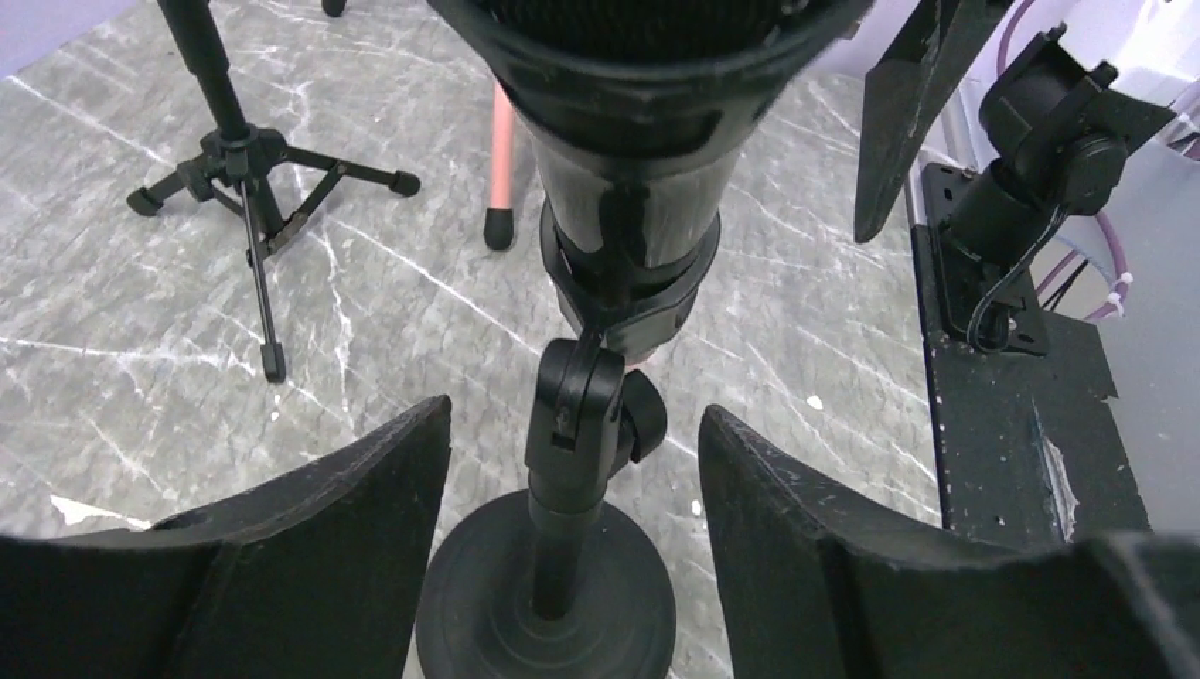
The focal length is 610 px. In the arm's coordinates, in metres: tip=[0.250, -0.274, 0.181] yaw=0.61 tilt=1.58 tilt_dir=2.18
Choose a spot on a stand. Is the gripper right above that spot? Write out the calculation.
Stand: at (244, 149)
Going straight down, the gripper lands at: (573, 414)
Offset right in the image ≈ -0.176 m
Offset up in the image ≈ 0.199 m
Image right, in the arm's axes = (cos(yaw), sin(yaw)) = (cos(0.61), sin(0.61)) = (0.820, 0.573)
Image up, in the arm's axes = (-sin(yaw), cos(yaw)) = (-0.573, 0.820)
Move = offset right × image right + offset up × image up = -0.176 × (0.820, 0.573) + 0.199 × (-0.573, 0.820) = (-0.258, 0.062) m
Goal = tip + move = (0.250, -0.274) + (-0.258, 0.062) = (-0.008, -0.212) m
Length of the move = √((-0.258)² + 0.062²) = 0.265 m
Lined up (within 0.02 m)? 0.265 ≥ 0.02, so no
